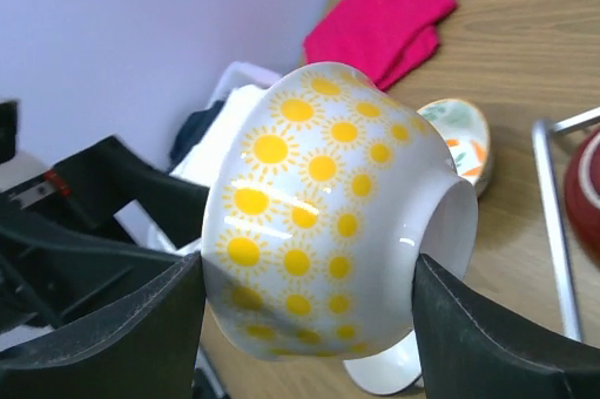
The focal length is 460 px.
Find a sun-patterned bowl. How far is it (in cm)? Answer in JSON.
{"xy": [325, 201], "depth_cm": 13.3}
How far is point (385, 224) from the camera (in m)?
0.137
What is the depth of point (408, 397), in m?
0.426
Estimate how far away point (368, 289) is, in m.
0.137
